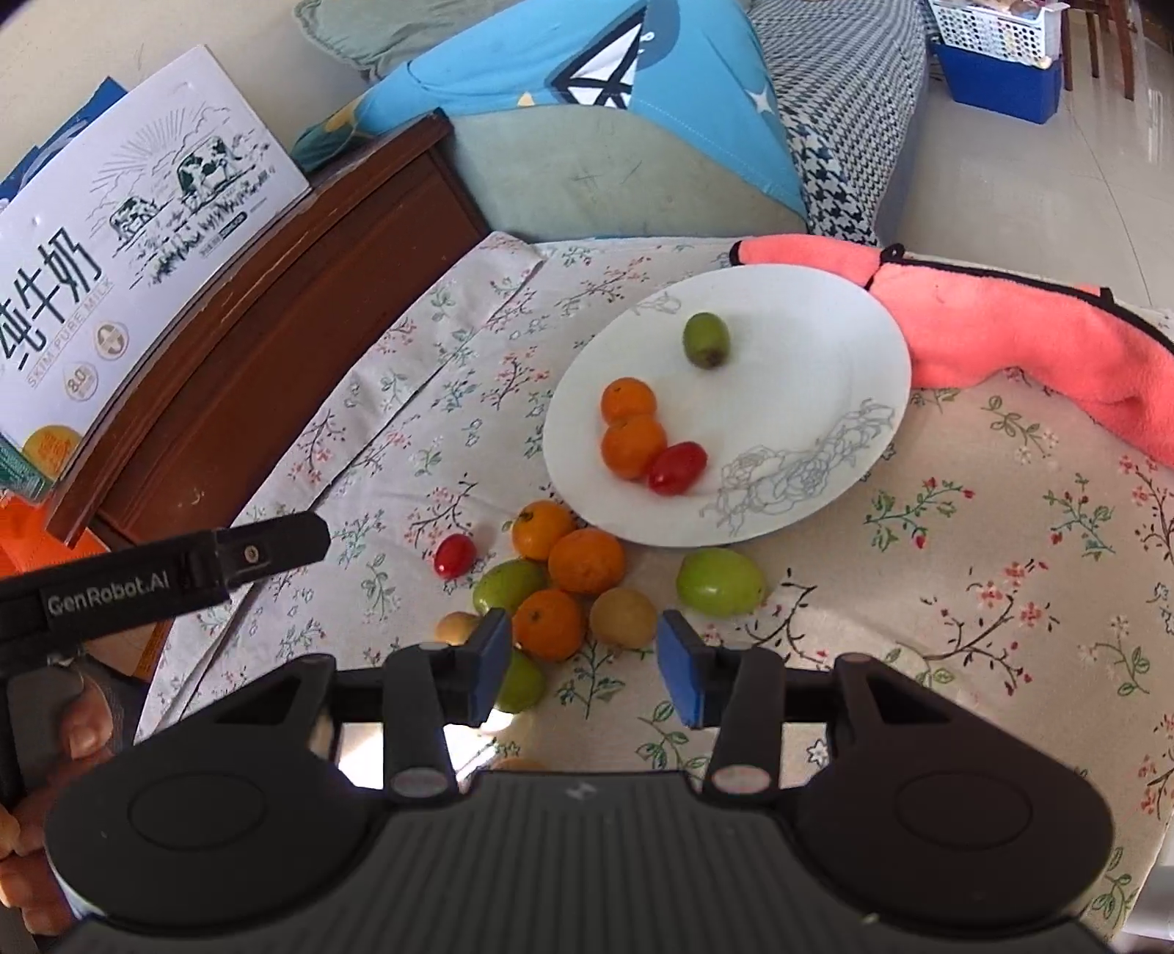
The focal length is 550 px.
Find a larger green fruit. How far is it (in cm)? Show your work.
Pixel: (718, 580)
Edge pixels: (721, 549), (721, 618)
Size in the image = 618 - 549 = 69 px
Physical size: about 2.8 cm
Depth = focal length * physical size / size in the image = 550 * 2.8 / 69 = 22.3 cm
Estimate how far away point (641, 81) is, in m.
0.311
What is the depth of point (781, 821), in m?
0.050
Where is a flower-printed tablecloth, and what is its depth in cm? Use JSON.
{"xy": [954, 558], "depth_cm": 19.0}
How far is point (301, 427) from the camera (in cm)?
41.9
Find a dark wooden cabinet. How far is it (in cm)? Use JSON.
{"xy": [279, 345], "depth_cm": 38.8}
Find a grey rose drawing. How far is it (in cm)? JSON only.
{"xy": [797, 469], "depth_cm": 23.1}
